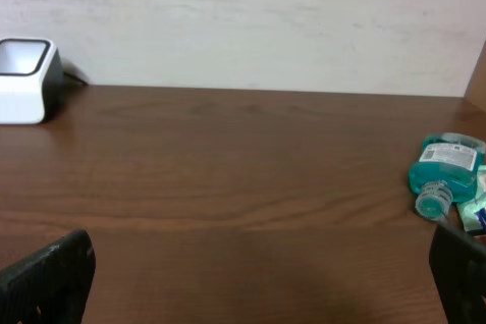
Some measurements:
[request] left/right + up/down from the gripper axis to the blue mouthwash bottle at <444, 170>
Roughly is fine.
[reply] It's 0.22 m right and 0.12 m down in the gripper's frame.
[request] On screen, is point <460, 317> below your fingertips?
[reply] Yes.
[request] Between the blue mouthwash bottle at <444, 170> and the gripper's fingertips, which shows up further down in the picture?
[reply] In the picture, the gripper's fingertips appear further down.
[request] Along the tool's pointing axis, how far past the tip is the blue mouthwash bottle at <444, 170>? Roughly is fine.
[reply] 0.26 m forward.
